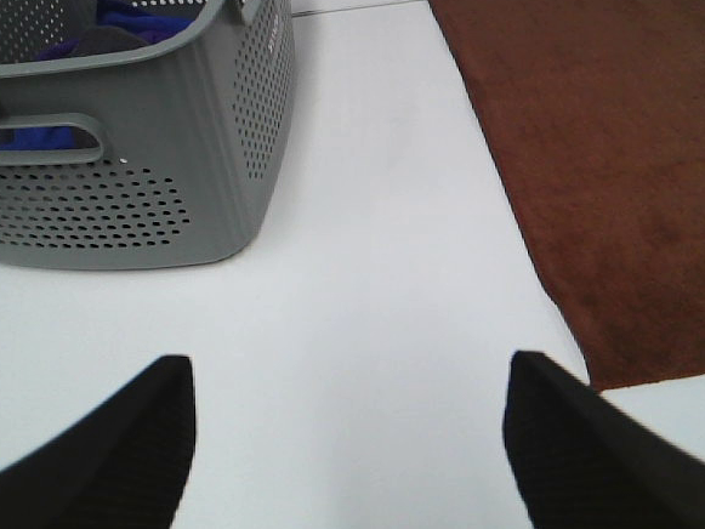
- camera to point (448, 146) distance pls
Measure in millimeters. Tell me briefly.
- I'd say 531 mm.
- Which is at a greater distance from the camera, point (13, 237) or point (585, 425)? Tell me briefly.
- Point (13, 237) is deeper.
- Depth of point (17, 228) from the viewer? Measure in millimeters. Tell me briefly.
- Depth: 428 mm.
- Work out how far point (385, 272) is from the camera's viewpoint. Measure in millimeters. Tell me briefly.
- Depth: 450 mm.
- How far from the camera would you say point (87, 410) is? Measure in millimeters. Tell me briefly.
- About 396 mm from the camera.
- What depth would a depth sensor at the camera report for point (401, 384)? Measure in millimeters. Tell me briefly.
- 394 mm.
